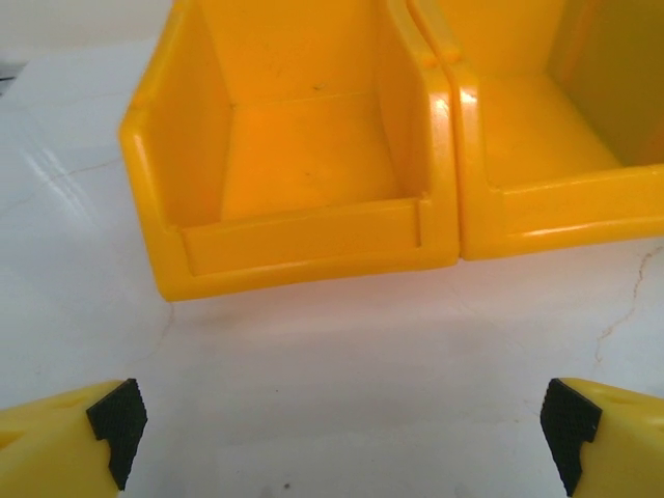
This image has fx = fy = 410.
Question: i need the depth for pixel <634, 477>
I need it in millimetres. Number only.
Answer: 66

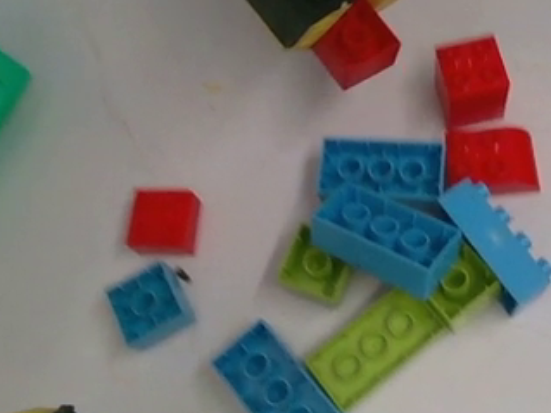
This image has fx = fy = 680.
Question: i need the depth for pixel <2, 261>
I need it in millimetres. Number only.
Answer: 397

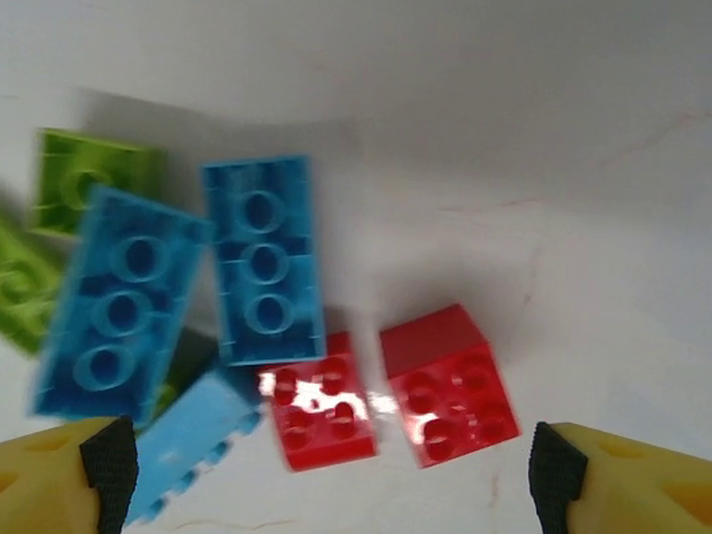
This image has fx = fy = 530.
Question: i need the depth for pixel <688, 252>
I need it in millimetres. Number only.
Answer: 186

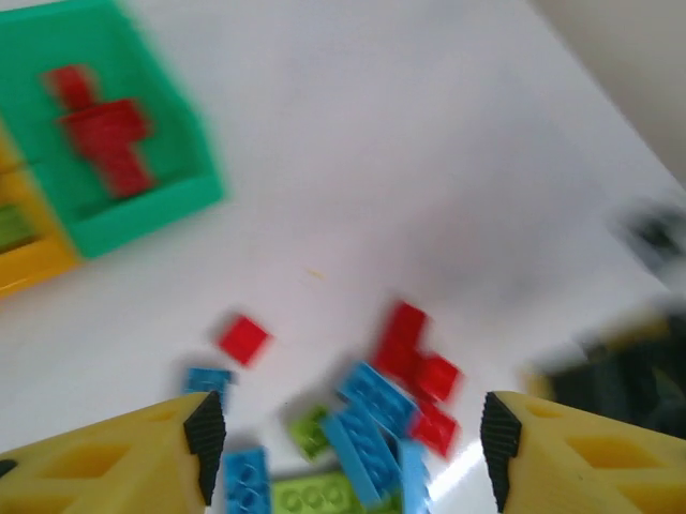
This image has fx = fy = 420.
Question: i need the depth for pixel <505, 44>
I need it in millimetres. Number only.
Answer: 580

